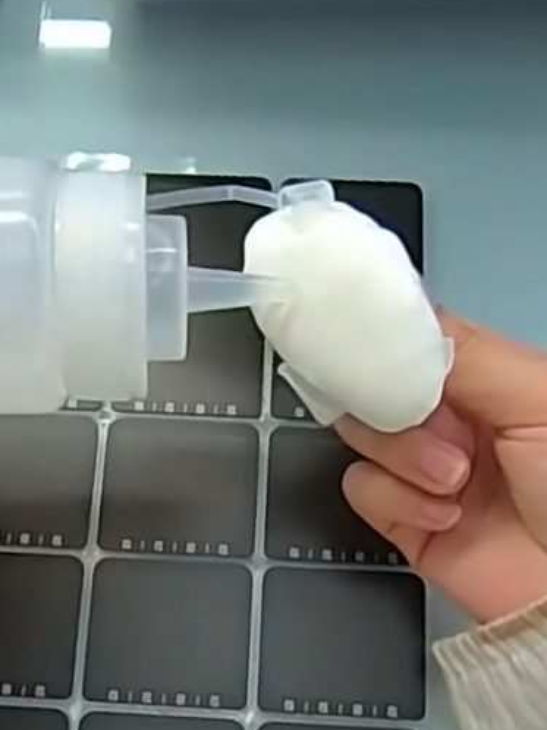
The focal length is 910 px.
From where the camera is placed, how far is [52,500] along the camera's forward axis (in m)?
0.316

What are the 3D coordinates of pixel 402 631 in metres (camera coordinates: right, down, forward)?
(0.044, 0.091, 0.301)

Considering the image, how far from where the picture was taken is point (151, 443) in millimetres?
328

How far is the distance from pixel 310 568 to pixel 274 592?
15 millimetres

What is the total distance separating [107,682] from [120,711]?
11mm

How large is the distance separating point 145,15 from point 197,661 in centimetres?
28.4

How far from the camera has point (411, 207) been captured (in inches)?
14.74

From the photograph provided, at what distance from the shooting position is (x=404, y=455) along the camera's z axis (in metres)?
0.253

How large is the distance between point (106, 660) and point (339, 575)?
0.281 feet

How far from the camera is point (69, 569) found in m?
0.305

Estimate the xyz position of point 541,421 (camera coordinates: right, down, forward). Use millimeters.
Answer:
(68, 16, 238)

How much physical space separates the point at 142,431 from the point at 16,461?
47 mm

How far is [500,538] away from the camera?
0.255m

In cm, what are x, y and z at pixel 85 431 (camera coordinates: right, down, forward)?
(-6.9, 2.5, 32.8)

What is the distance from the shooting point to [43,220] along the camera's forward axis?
21.1 centimetres

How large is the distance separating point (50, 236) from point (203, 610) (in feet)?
0.489

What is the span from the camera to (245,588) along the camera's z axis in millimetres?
307

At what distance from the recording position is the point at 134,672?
0.292 metres
